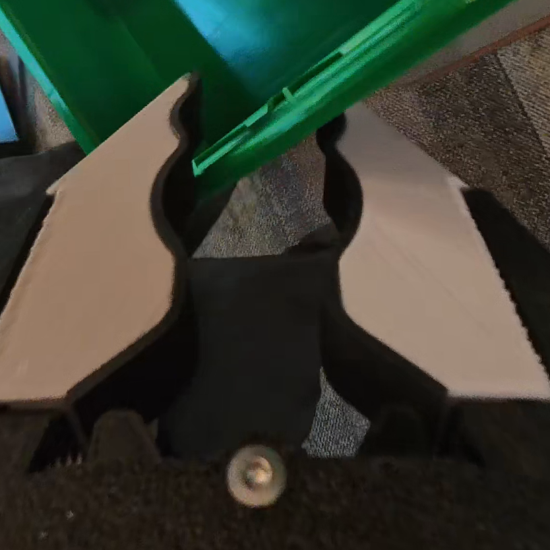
Question: Now determine: pixel (200,403) or pixel (352,544), which is farther from the camera? Tell me briefly.
Answer: pixel (200,403)

Question: i need the depth for pixel (155,59)
Roughly is fine. Answer in a sentence.
Answer: It's roughly 21 centimeters from the lens.

Question: What distance is pixel (167,20) from the camera at? Roughly is fine. Tell me briefly.
Answer: Looks like 20 centimeters.

Question: Measure how far pixel (412,55) and pixel (487,59) are from each other. Roughly is fine. Answer in a sentence.
Answer: It comes to 91 centimeters.

Question: Please tell me whether pixel (412,55) or pixel (487,59) is farther from the camera. Answer in a sentence.
Answer: It would be pixel (487,59).

Question: Give me the direct distance from pixel (200,403) to pixel (167,20). Roughly is fine. Tell me briefly.
Answer: Estimated: 23 centimeters.

Question: From pixel (352,544), how far is pixel (155,59)? Roughly is fine. Answer in a sentence.
Answer: My estimate is 21 centimeters.

